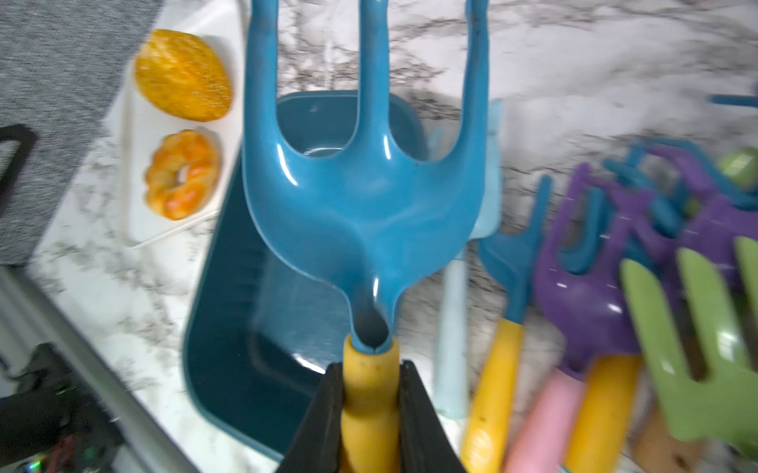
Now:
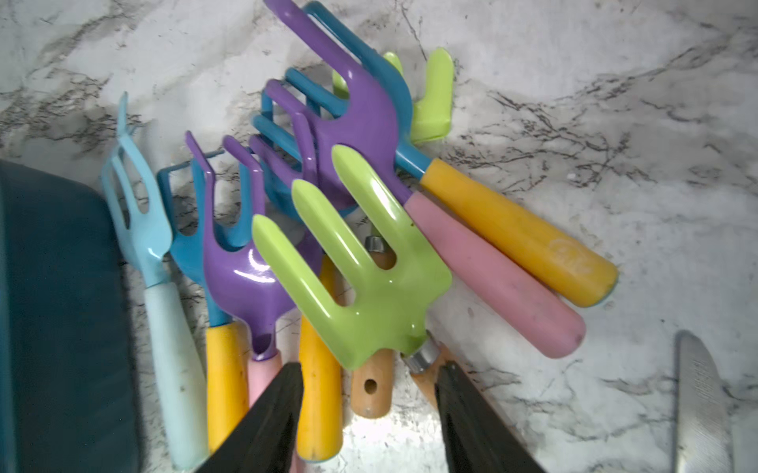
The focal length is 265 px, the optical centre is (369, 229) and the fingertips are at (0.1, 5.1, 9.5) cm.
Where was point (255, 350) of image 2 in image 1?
[570, 367]
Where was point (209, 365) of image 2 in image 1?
[500, 351]
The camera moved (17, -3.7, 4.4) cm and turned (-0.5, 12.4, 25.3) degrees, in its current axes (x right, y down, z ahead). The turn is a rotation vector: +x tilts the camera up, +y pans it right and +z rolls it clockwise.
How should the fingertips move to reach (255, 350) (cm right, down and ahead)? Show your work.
Same point in image 1: (570, 367)
Lens distortion: small
Without the rotation = (570, 367) rotated by (0.5, -12.4, -25.3) degrees = (524, 272)
Shift in x = 524 - 255 = 269 px
Pixels from centre = 524 - 369 = 155 px
Depth = (focal length * move right - pixels from centre * move ahead) / shift = (265 * 17 - 155 * 4.4) / 269 = (4505 - 682) / 269 = 3823 / 269 = 14.2 cm
Right of the camera: about -6.1 cm
Down from the camera: about 6.0 cm
Offset = (right, down, depth) - fingertips = (-6.1, 6.0, 14.2) - (0.1, 5.1, 9.5) = (-6.2, 0.9, 4.7) cm
Between the fingers? no
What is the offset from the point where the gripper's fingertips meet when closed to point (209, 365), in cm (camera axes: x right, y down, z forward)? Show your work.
Same point in image 1: (500, 351)
Lens distortion: small
Without the rotation = (500, 351) rotated by (0.5, -12.4, -25.3) degrees = (470, 288)
Shift in x = 470 - 209 = 261 px
Pixels from centre = 470 - 369 = 101 px
Depth = (focal length * move right - pixels from centre * move ahead) / shift = (265 * 17 - 101 * 4.4) / 261 = (4505 - 444.4) / 261 = 4060.6 / 261 = 15.6 cm
Right of the camera: about -9.4 cm
Down from the camera: about 7.5 cm
Offset = (right, down, depth) - fingertips = (-9.4, 7.5, 15.6) - (0.1, 5.1, 9.5) = (-9.5, 2.4, 6.1) cm
Between the fingers? no
